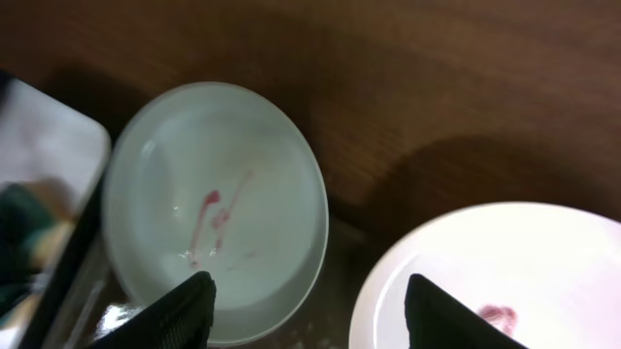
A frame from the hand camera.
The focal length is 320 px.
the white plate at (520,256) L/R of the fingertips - right
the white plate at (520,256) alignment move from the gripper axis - 12.7 cm to the right; 5.2 cm down
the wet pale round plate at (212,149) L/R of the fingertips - left
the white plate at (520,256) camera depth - 18.7 cm
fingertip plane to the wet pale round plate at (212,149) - 15.8 cm
